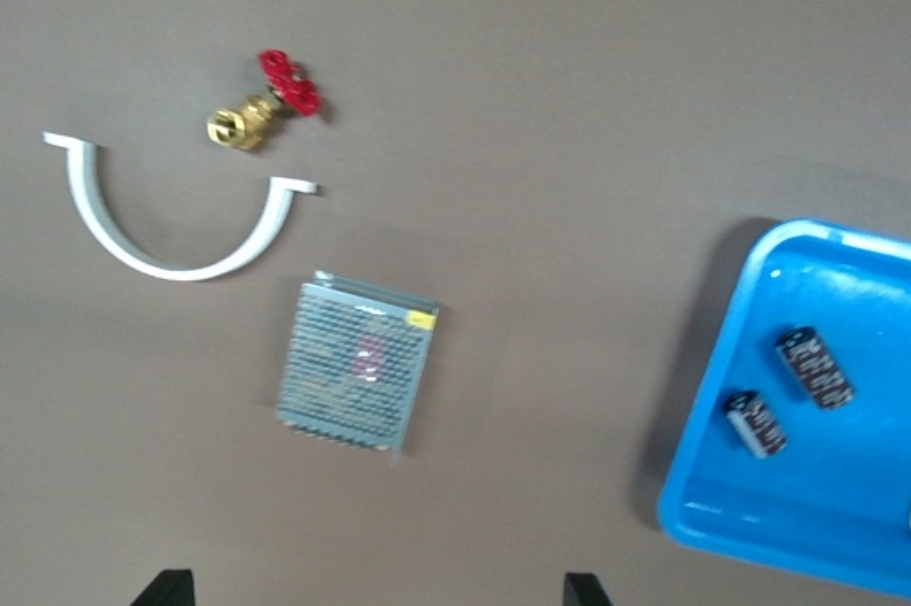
To slide the red-handled brass valve toward the white curved bracket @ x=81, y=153, which way should I push it, right or left, from the camera's view?
Answer: Left
In a Cartesian frame with y pointing up over the image, would subtracting the y of the red-handled brass valve from the y of the capacitor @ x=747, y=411 give a negative or positive number?
Answer: Negative
If a scanner moves across this frame left to right, which of the red-handled brass valve or the capacitor gets scanned earlier?
Answer: The red-handled brass valve
If this image loads line by line from the top down, which of the red-handled brass valve or the capacitor appears on screen first?
Answer: The red-handled brass valve
Shove the white curved bracket toward the capacitor: does it go right or left in this picture?
Answer: Right
